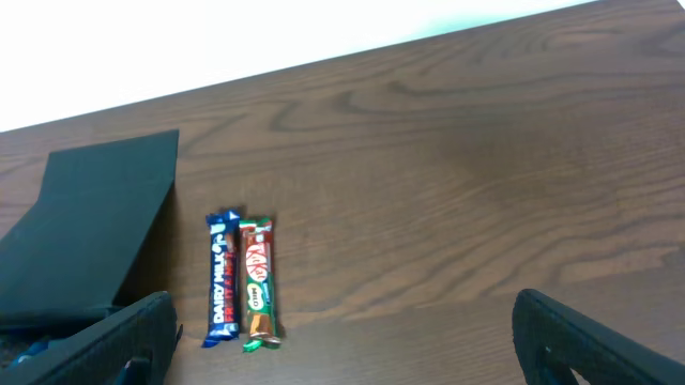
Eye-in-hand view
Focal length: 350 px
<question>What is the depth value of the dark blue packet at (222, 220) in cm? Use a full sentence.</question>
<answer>In camera coordinates, the dark blue packet has a depth of 40.6cm.</answer>
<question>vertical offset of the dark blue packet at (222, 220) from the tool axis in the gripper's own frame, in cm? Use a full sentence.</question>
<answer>The up/down offset of the dark blue packet at (222, 220) from the tool axis, in the gripper frame, is 13.0cm down.</answer>
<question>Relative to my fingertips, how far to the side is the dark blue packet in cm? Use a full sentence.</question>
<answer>Relative to the jaws, the side-to-side position of the dark blue packet is 13.9cm to the left.</answer>
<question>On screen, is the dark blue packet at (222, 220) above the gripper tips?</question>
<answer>Yes.</answer>
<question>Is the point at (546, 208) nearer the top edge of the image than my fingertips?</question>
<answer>Yes.</answer>
